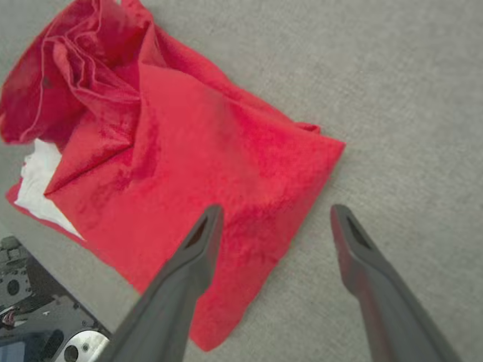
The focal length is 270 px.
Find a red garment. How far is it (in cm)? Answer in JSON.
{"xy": [186, 150], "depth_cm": 15.6}
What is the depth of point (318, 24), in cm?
19.5
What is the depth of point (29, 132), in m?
0.161
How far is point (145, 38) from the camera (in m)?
0.170
